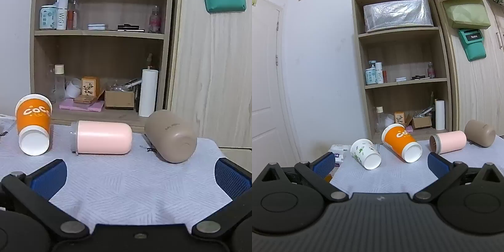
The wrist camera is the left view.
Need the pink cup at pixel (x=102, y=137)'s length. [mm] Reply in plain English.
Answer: A ruler laid along the pink cup at pixel (x=102, y=137) would read about 113 mm.
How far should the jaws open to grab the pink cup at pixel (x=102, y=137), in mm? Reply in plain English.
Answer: For the pink cup at pixel (x=102, y=137), the width is 63 mm.
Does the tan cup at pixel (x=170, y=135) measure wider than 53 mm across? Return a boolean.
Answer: true
